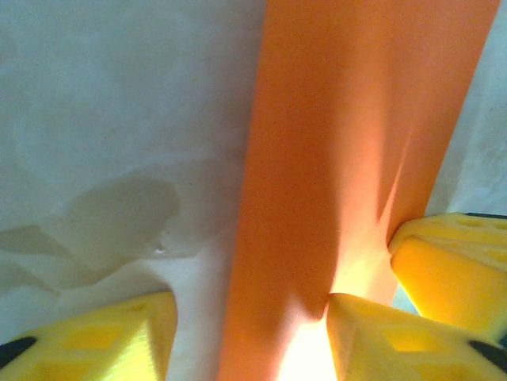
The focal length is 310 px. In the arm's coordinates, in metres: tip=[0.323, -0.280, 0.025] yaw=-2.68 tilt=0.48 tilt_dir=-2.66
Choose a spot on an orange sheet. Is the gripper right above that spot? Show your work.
Orange sheet: at (363, 81)
Spot straight below the gripper: (240, 291)
Error right in the image ≈ 0.035 m
Error up in the image ≈ 0.063 m
Image right, in the arm's axes = (cos(yaw), sin(yaw)) = (cos(-2.68), sin(-2.68)) = (-0.895, -0.445)
Image up, in the arm's axes = (-sin(yaw), cos(yaw)) = (0.445, -0.895)
Move = error right × image right + error up × image up = 0.035 × (-0.895, -0.445) + 0.063 × (0.445, -0.895) = (-0.003, -0.072) m
New position = tip + move = (0.323, -0.280) + (-0.003, -0.072) = (0.320, -0.352) m
Distance to move = √((-0.003)² + (-0.072)²) = 0.072 m
Lined up (within 0.02 m)? 0.072 ≥ 0.02, so no
